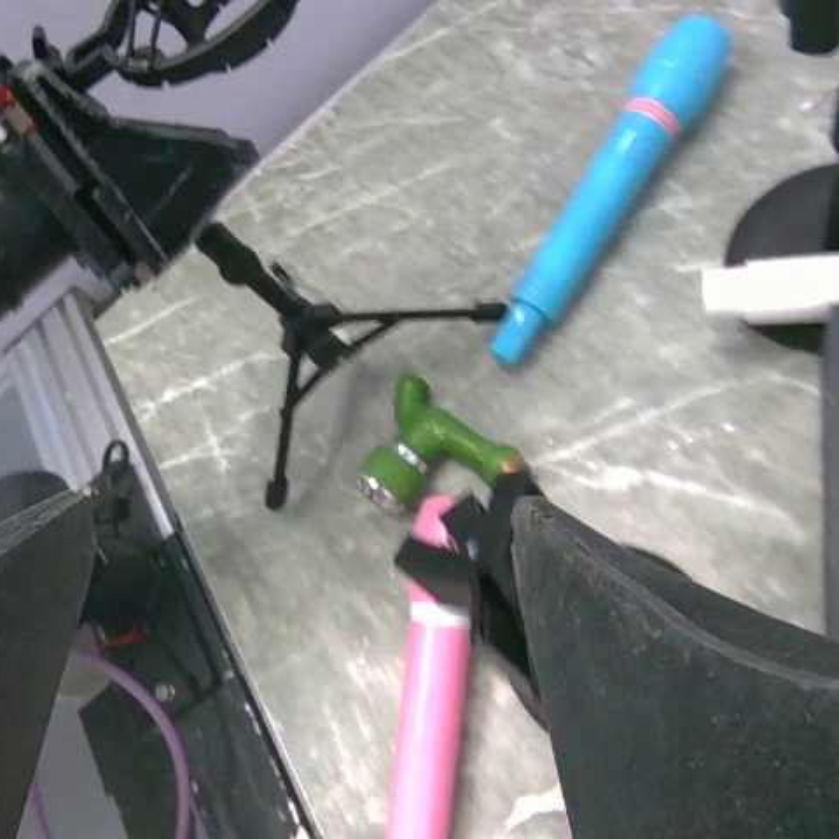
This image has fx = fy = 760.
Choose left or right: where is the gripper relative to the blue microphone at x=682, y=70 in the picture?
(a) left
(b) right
a
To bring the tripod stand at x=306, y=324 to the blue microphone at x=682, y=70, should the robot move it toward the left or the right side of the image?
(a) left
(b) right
b
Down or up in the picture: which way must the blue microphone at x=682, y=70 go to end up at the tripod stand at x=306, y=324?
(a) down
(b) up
a
